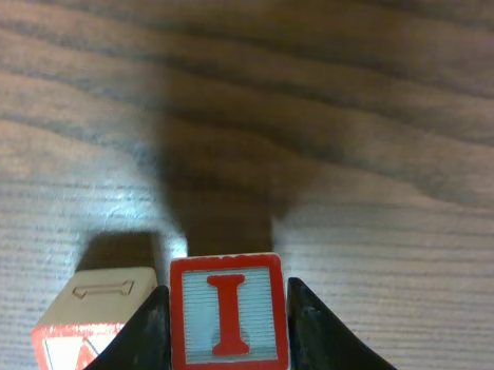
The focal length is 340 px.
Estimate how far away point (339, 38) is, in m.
0.100
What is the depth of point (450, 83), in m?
0.104
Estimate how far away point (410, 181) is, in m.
0.112
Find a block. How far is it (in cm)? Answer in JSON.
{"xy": [227, 291], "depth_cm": 8.6}
